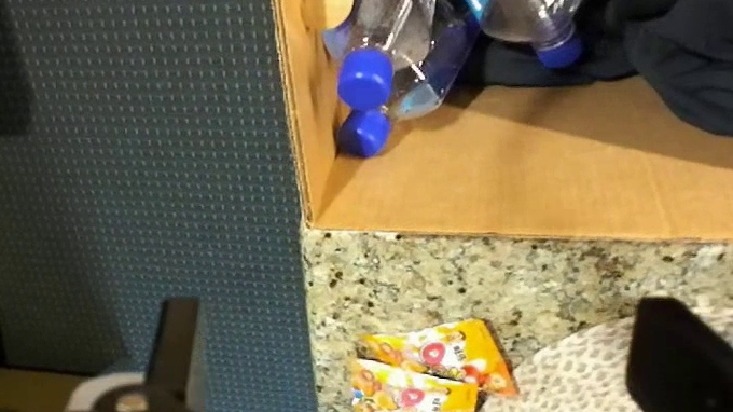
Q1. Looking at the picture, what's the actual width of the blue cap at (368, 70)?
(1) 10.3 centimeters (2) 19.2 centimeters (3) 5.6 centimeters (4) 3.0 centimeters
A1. 4

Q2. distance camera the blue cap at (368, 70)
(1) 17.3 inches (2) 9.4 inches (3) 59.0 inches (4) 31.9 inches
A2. 1

